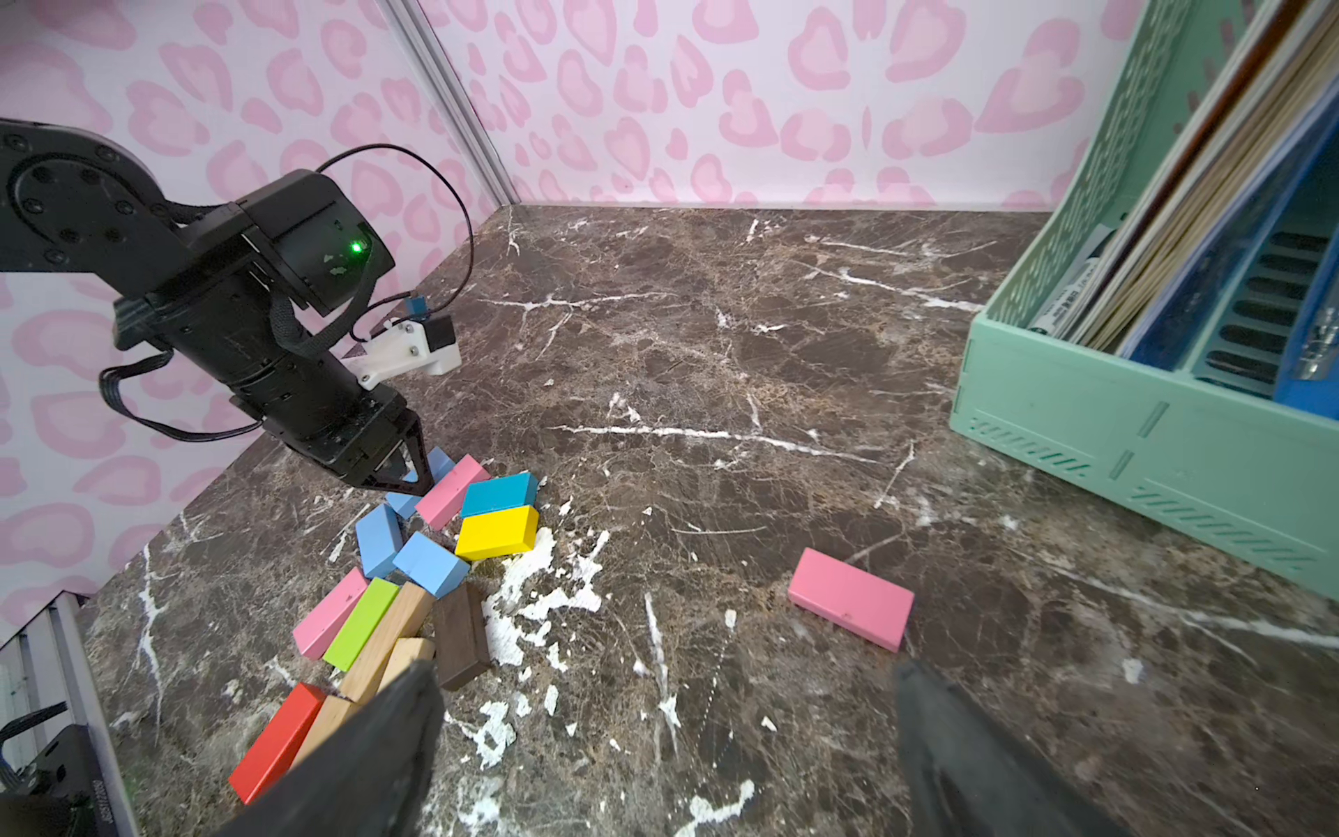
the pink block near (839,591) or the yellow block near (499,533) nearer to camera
the pink block
